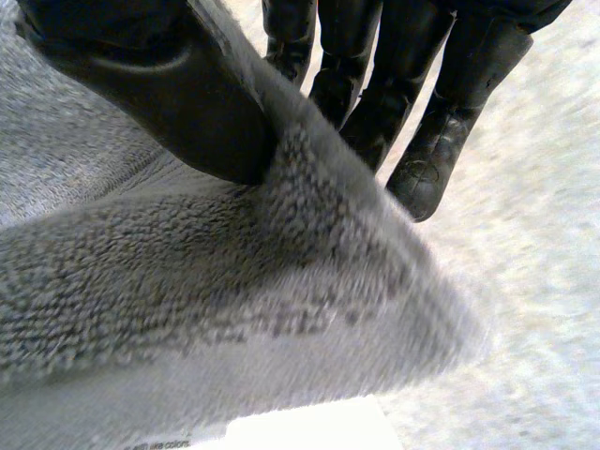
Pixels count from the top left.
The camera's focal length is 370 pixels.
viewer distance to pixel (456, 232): 598 mm
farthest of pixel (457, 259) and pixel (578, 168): Pixel (457, 259)
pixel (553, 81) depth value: 518 mm
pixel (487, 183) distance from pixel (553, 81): 164 mm
